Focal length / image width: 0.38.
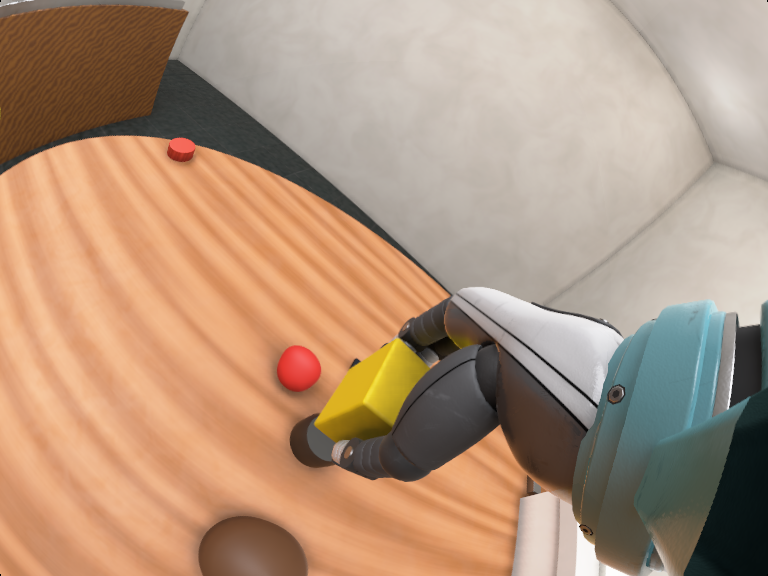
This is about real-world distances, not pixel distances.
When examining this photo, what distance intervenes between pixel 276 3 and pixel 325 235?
2734 mm

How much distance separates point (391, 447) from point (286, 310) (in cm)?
35.0

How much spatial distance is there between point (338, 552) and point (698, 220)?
2660mm

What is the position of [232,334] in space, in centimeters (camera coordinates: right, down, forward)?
(-19.3, 5.9, 33.0)

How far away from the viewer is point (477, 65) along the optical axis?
1554mm

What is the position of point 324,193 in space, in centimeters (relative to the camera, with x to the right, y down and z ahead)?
(-47.9, -76.0, 220.5)

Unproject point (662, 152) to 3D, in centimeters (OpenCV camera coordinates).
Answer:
(220.7, -107.4, 133.4)

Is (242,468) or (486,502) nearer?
(242,468)

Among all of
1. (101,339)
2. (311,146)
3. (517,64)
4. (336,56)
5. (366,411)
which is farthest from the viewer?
(311,146)

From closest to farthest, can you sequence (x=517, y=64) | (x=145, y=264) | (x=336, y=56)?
1. (x=145, y=264)
2. (x=517, y=64)
3. (x=336, y=56)

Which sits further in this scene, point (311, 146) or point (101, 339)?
point (311, 146)

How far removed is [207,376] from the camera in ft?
0.912

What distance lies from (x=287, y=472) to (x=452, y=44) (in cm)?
239.8

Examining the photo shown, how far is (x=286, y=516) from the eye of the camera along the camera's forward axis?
235 millimetres

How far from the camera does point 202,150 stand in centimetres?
46.8

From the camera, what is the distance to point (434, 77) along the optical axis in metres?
1.693

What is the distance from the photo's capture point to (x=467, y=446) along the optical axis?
81 mm

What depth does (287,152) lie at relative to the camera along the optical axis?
7.290 ft

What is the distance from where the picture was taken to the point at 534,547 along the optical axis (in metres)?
0.343

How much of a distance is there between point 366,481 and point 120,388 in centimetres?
31.8

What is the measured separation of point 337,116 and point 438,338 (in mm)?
2400

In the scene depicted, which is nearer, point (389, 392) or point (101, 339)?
point (389, 392)

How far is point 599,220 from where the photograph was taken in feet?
6.010
